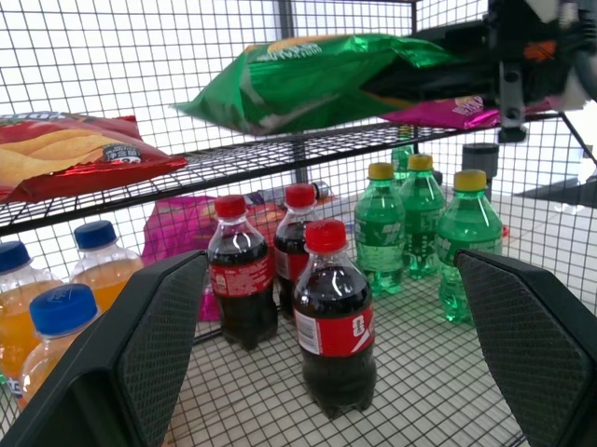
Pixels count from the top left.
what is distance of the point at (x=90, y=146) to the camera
about 6.6 inches

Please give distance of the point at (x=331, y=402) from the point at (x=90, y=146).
about 9.6 inches

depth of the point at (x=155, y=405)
about 2.7 inches

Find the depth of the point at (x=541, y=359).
about 2.7 inches

